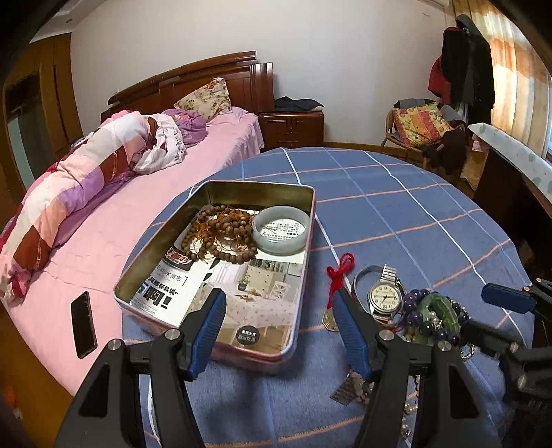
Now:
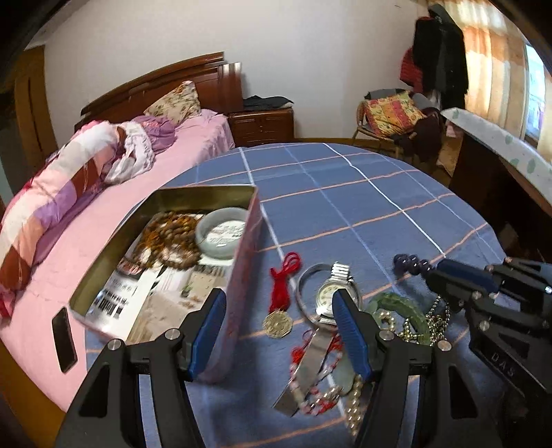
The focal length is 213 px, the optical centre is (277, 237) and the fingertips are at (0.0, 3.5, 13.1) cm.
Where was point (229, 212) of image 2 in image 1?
[282, 210]
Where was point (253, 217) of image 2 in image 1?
[313, 217]
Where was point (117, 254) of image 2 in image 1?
[163, 243]
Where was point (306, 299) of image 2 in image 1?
[360, 297]
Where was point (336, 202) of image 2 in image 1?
[380, 209]
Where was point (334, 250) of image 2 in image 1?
[381, 254]
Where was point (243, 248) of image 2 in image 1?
[310, 246]
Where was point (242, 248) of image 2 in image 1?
[310, 246]
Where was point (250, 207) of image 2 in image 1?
[312, 207]
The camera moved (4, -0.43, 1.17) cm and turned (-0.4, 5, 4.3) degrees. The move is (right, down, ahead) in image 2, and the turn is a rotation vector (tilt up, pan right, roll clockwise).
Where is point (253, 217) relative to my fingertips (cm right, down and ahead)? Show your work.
Same point in image 1: (313, 217)
Lens distortion: small
Corrected for the turn = (313, 217) rotated by (0.4, -5, -4.3) degrees = (293, 214)
Disparity in x = 293 - 253 = 40 px
Pixels from centre = 293 - 277 = 16 px
Depth = (focal length * move right - pixels from centre * move ahead) / disparity = (213 * 4 - 16 * 1.17) / 40 = (852 - 18.72) / 40 = 833.28 / 40 = 20.8 cm
Right of the camera = (x - centre x) * depth / focal length = (253 - 277) * 20.8 / 213 = -2.3 cm
Down from the camera = (y - centre y) * depth / focal length = (217 - 237) * 20.8 / 213 = -2.0 cm
Offset = (right, down, depth) - fingertips = (-2.3, -2.0, 20.8) - (0.0, 3.5, 13.1) = (-2.3, -5.5, 7.7) cm
Would closing now pinch that exact spot? no
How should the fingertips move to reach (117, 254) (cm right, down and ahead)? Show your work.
Same point in image 1: (163, 243)
Lens distortion: too large to triangulate
Estimated depth ~ 18.6 cm
Right of the camera ~ -17.8 cm
Down from the camera ~ 1.8 cm
Offset = (right, down, depth) - fingertips = (-17.8, 1.8, 18.6) - (0.0, 3.5, 13.1) = (-17.8, -1.7, 5.5) cm
Would closing now pinch that exact spot? no
